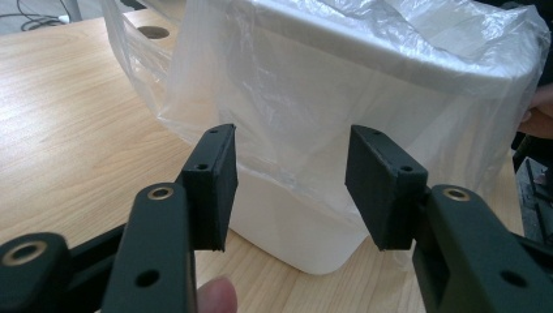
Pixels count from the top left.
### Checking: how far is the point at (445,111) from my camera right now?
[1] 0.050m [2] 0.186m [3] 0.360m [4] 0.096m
4

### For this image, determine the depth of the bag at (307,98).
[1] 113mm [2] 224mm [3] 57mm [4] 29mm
1

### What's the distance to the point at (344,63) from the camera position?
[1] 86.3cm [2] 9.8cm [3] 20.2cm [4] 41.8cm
2

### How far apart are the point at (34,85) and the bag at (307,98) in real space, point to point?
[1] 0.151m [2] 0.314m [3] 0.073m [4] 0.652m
2

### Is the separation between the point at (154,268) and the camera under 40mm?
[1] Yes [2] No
2

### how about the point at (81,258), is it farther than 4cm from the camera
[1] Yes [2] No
1

